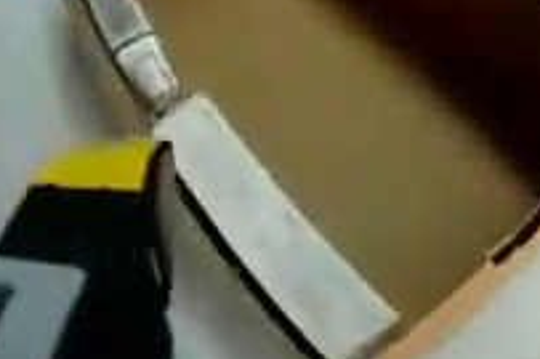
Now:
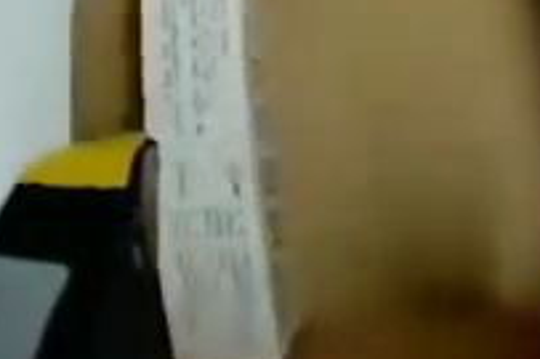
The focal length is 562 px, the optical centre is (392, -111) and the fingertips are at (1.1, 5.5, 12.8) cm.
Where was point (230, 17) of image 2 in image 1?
[235, 144]
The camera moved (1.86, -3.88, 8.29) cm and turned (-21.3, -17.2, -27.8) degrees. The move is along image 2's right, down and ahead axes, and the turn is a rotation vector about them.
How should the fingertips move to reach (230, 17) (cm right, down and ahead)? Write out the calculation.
Match in image 1: (235, 144)
Lens distortion: too large to triangulate
Estimated depth ≈ 13.3 cm
Right of the camera ≈ -4.0 cm
Down from the camera ≈ 3.2 cm
Offset = (right, down, depth) − fingertips = (-4.0, 3.2, 13.3) − (1.1, 5.5, 12.8) = (-5.1, -2.3, 0.5) cm
If I closed now, would that point be between the fingertips? no
